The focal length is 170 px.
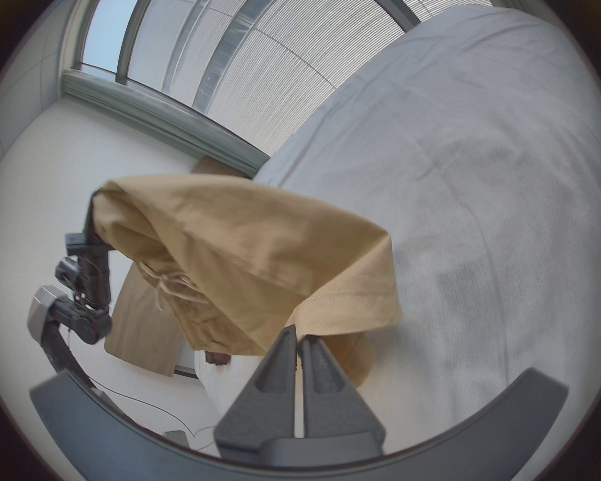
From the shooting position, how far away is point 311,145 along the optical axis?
1.869ft

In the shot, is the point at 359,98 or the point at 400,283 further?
the point at 359,98

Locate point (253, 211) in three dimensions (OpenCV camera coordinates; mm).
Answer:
(-34, -21, 117)

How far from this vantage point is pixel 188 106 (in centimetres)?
92.9

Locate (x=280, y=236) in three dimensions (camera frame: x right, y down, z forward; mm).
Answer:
(-14, -2, 116)

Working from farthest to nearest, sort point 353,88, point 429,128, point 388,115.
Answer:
1. point 353,88
2. point 388,115
3. point 429,128

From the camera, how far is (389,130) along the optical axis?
258mm

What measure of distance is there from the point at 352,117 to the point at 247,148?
1.026 metres

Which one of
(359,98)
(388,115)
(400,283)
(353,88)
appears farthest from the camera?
(353,88)

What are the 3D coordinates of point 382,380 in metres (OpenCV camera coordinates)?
(0.082, 0.138, 0.126)

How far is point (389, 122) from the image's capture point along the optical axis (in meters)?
0.267

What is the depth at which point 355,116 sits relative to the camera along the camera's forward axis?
38.9 centimetres

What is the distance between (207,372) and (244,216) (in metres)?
0.711

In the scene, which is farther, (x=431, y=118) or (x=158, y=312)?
(x=158, y=312)

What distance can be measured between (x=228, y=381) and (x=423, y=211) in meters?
0.558

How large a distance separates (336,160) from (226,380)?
64.5 centimetres

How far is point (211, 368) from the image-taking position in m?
0.463

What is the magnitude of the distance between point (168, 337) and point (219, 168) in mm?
1243

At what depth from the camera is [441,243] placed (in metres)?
0.138

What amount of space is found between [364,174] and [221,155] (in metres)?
1.309

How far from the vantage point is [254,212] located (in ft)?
0.385

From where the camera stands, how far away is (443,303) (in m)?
0.117

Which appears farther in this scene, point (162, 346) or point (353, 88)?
point (162, 346)
